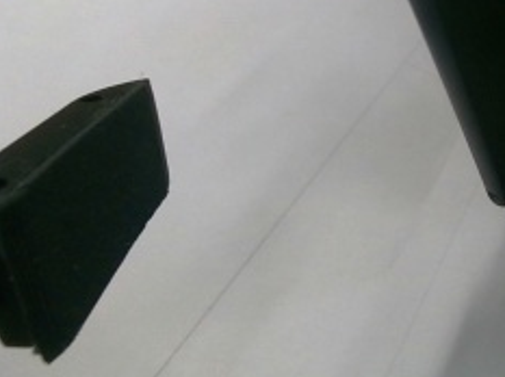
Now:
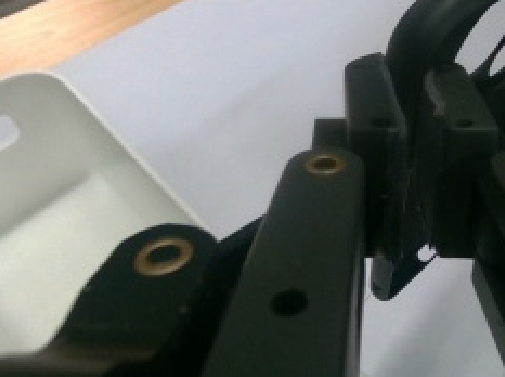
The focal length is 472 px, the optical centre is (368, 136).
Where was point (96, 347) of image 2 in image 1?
on the gripper
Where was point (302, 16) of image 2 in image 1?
[109, 11]
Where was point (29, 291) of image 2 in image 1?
out of view
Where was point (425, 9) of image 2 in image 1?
moved
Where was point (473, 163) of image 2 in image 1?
on the gripper
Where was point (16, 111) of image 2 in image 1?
out of view
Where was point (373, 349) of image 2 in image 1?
out of view
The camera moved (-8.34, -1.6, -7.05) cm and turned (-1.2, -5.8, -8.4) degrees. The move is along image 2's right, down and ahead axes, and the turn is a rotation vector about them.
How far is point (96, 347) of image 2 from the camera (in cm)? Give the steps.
Same point in image 1: it moves with the camera, so can't triangulate
Depth ~ 4.9 cm
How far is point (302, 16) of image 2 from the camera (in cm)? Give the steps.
Same point in image 1: (109, 11)
Lens distortion: small
Without the rotation = (109, 11) rotated by (1.2, 5.8, 8.4) degrees = (187, -25)
Parallax in x = 187 - 302 = -115 px
Pixels from centre = 187 - 368 = -181 px
Depth = (focal length * move right - pixels from centre * move ahead) / parallax = (472 * (-8.34) - (-181) * (-7.05)) / (-115) = (-3936.48 - 1276.05) / (-115) = -5212.53 / (-115) = 45.3 cm
